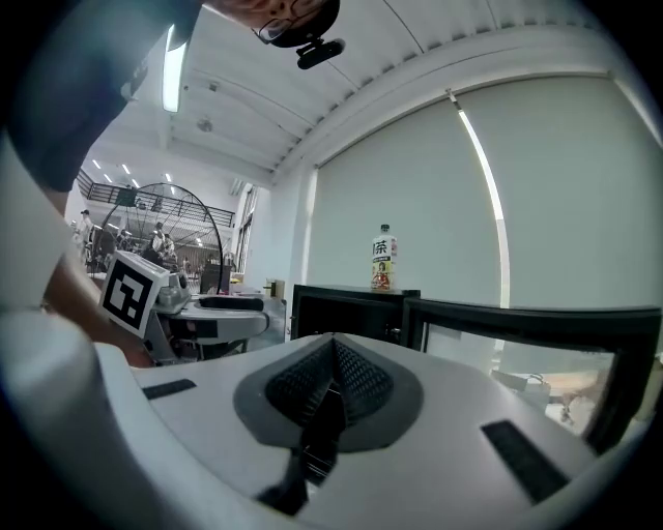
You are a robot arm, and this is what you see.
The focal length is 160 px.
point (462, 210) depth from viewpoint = 821 mm.
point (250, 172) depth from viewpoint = 2524 mm.
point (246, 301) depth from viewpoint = 204 mm.
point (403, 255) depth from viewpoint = 1110 mm.
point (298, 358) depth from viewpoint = 74 mm.
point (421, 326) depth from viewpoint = 274 mm.
